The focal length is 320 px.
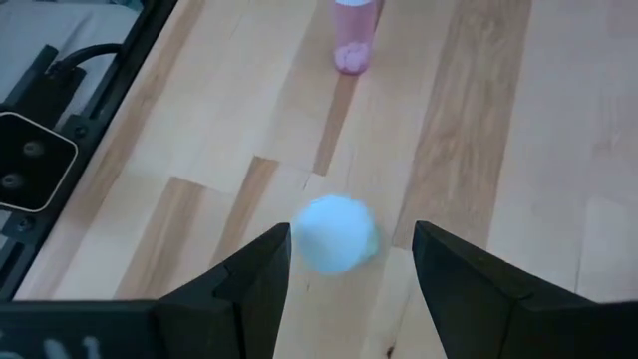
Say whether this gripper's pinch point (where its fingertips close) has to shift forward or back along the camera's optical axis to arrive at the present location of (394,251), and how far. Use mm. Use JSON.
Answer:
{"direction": "forward", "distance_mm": 55}

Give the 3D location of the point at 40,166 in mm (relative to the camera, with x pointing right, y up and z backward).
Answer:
(-149, 8, -168)

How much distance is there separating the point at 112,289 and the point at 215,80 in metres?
0.134

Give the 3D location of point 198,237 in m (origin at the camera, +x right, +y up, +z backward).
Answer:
(-0.068, -0.031, -0.175)

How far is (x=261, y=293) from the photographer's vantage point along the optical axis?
0.073m

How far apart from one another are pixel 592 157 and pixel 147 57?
27.4 cm

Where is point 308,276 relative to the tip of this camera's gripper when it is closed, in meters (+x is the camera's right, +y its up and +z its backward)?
(-0.019, -0.030, -0.055)

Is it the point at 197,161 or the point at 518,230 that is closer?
the point at 518,230

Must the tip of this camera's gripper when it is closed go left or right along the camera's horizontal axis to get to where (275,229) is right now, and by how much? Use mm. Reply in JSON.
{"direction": "left", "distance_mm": 26}

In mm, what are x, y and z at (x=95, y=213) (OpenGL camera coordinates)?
(-132, -19, -185)

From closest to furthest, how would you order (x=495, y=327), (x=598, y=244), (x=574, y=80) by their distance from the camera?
(x=495, y=327)
(x=598, y=244)
(x=574, y=80)

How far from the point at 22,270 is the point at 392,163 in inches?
8.39

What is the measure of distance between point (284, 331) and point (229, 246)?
52mm

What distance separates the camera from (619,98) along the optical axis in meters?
0.178

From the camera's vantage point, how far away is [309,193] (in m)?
0.177

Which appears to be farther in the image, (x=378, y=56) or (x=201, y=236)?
(x=378, y=56)

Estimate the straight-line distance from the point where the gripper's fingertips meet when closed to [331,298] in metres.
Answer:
0.065

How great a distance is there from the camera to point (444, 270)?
8.3 centimetres

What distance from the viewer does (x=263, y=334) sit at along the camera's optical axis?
7.6cm

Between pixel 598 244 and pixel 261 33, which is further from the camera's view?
pixel 261 33

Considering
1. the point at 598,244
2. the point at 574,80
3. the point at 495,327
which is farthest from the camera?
the point at 574,80

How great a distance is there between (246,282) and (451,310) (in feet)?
0.168

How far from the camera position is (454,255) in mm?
79

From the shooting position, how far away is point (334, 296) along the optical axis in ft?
0.527

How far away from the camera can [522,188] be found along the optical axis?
0.551ft

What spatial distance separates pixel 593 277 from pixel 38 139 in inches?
11.18

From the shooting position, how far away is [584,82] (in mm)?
182
